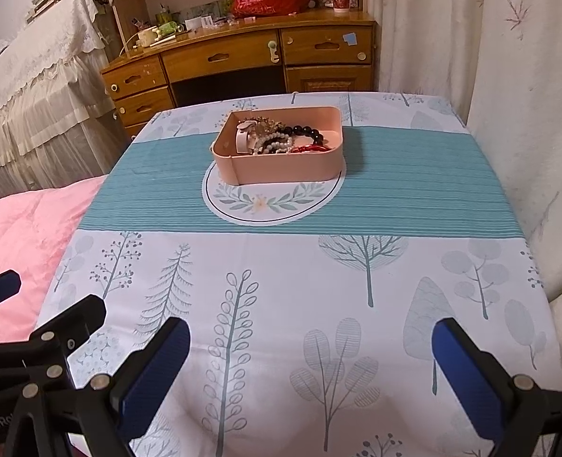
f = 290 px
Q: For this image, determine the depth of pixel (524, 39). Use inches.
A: 7.8 inches
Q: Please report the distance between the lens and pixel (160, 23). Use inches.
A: 46.9 inches
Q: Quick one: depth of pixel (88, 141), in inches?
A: 46.2 inches
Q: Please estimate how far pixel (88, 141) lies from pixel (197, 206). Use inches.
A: 48.4 inches
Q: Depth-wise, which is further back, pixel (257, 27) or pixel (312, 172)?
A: pixel (257, 27)
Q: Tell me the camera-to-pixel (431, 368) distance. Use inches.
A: 8.2 inches
